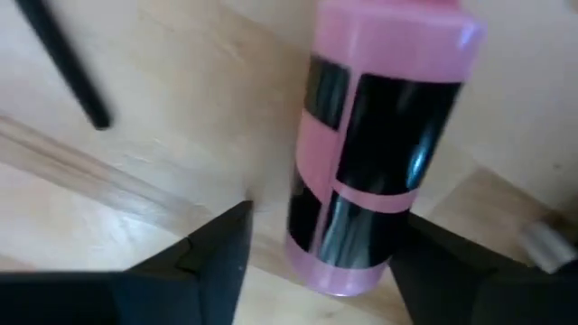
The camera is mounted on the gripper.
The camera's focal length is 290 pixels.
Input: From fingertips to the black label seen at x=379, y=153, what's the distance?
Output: About 0.054 meters
